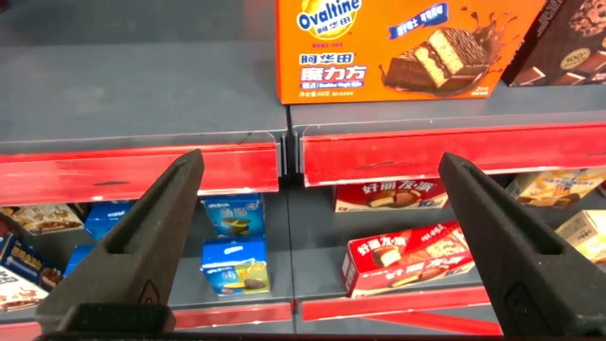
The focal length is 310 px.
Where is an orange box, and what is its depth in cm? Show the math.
Pixel: (385, 50)
Edges: (277, 52), (515, 52)
Size in pixels = 515 - 277 = 238 px
Actual size ~ 17.3 cm
Depth = focal length * actual size / size in pixels = 310 * 17.3 / 238 = 22.5 cm
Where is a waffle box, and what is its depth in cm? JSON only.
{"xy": [394, 260], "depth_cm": 48.3}
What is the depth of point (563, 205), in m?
0.644
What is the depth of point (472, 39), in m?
0.214
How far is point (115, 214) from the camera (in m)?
0.509
